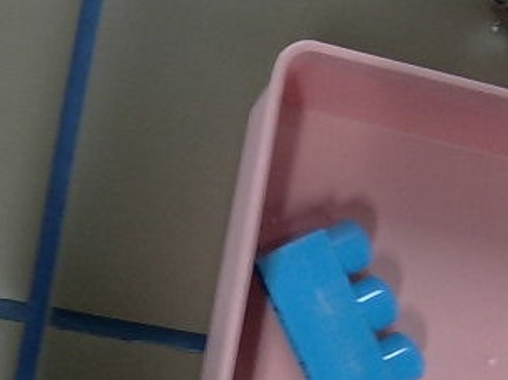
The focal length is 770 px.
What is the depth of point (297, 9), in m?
0.40
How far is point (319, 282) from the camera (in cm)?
38.2
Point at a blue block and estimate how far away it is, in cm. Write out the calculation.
Position in the image: (332, 316)
Edges: (293, 347), (396, 301)
Apparent size = √((396 − 293)² + (347 − 301)²) = 113 px
True size ≈ 5.7 cm
Distance = focal length × true size ÷ apparent size = 770 × 5.7 ÷ 113 = 38.8 cm
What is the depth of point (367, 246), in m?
0.39
